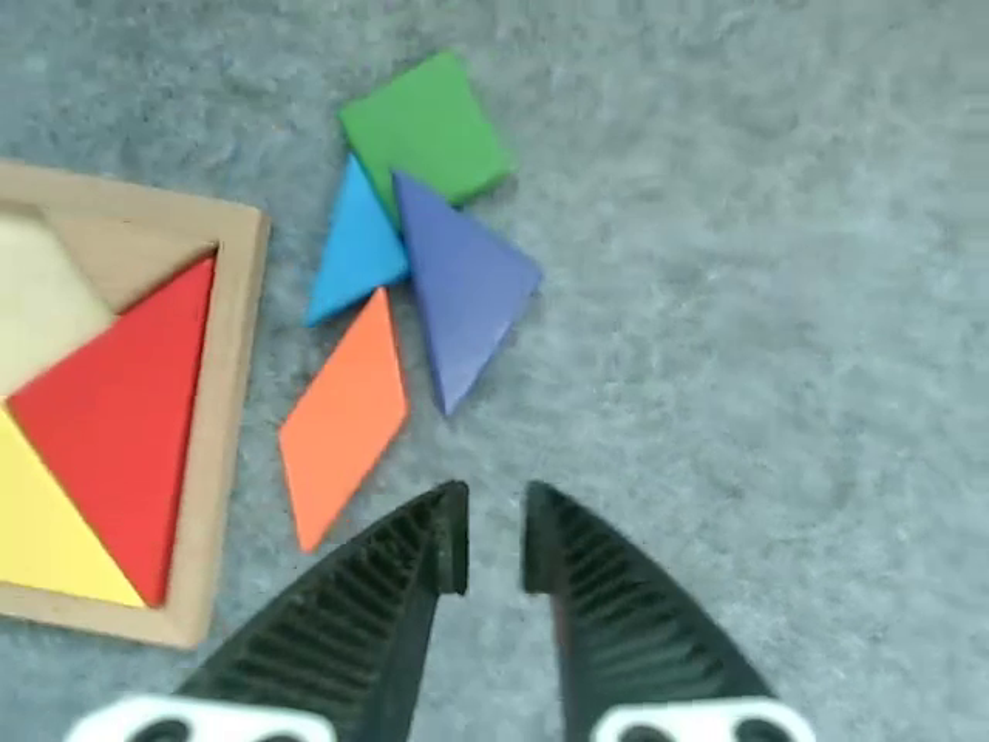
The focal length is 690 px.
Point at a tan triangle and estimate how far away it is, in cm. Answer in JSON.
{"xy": [125, 258], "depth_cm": 18.5}
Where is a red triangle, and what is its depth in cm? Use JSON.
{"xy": [104, 416], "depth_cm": 18.6}
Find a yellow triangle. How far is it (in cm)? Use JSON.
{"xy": [50, 549], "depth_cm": 18.8}
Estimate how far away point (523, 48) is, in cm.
19.2
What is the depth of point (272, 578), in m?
0.198
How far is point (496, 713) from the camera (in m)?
0.199
